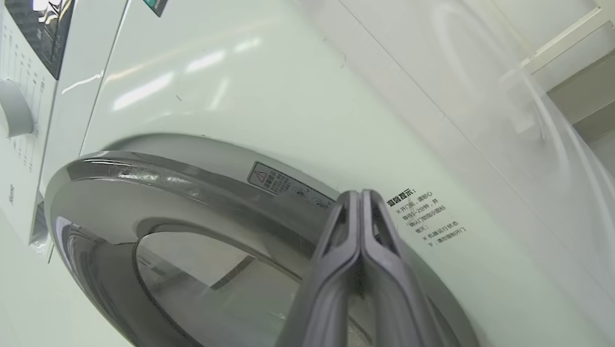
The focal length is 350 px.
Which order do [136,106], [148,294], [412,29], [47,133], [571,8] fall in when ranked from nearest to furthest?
[412,29]
[136,106]
[47,133]
[148,294]
[571,8]

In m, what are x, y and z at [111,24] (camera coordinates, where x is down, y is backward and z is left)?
(-0.098, -0.233, 0.128)

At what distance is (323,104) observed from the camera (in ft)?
0.583

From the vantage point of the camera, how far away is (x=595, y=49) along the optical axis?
751mm

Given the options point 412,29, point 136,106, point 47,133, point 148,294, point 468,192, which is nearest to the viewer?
point 468,192

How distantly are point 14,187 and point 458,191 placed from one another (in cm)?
53.4

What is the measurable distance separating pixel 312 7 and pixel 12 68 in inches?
12.86

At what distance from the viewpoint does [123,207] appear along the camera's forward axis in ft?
0.867

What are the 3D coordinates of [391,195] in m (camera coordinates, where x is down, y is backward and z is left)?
(0.012, -0.182, -0.044)

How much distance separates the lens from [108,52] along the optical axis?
248 millimetres

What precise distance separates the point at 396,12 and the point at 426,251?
0.469 ft

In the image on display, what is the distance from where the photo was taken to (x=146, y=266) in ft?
1.345

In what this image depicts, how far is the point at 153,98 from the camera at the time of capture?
0.802 feet

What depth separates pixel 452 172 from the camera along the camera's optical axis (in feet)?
0.541

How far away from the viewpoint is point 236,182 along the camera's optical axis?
207 mm

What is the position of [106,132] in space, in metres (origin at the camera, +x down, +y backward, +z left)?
(-0.033, -0.295, 0.160)

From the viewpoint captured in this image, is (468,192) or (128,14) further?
(128,14)

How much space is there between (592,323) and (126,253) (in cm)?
39.1

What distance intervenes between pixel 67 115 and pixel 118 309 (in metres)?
0.258

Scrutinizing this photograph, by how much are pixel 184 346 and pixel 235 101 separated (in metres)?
0.419

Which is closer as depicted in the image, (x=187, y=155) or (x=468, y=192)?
(x=468, y=192)

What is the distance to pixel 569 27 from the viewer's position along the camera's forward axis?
74.8cm

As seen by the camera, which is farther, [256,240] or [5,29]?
[5,29]
